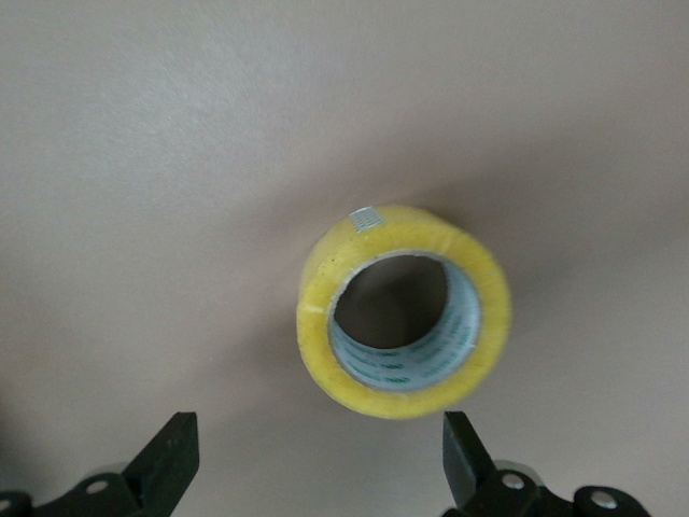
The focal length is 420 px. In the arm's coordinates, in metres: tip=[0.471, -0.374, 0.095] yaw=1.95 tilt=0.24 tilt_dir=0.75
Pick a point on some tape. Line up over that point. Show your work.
Tape: pixel (415, 379)
Going straight down, the gripper lands at: (318, 363)
Error right in the picture ≈ 0.053 m
Error up in the picture ≈ -0.022 m
Picture right, in the arm's axes = (cos(yaw), sin(yaw)) = (cos(1.95), sin(1.95)) = (-0.370, 0.929)
Picture up, in the arm's axes = (-sin(yaw), cos(yaw)) = (-0.929, -0.370)
Move = error right * picture right + error up * picture up = 0.053 * (-0.370, 0.929) + (-0.022) * (-0.929, -0.370) = (0.001, 0.057) m
Target = tip + move = (0.471, -0.374) + (0.001, 0.057) = (0.472, -0.317) m
Length of the move = sqrt(0.001^2 + 0.057^2) = 0.057 m
Lined up before moving (within 0.02 m)? 0.057 >= 0.02, so no
